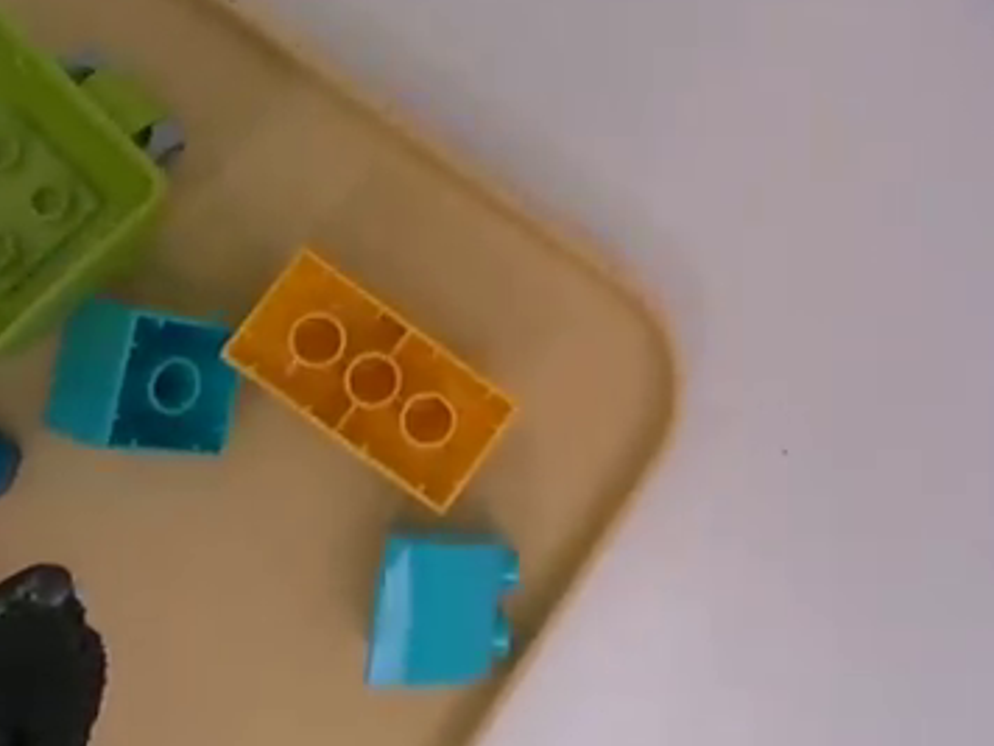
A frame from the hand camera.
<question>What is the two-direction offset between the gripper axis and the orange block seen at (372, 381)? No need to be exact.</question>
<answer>5 centimetres to the left / 7 centimetres down</answer>
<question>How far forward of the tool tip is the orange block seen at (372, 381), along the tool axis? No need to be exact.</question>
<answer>15 centimetres</answer>
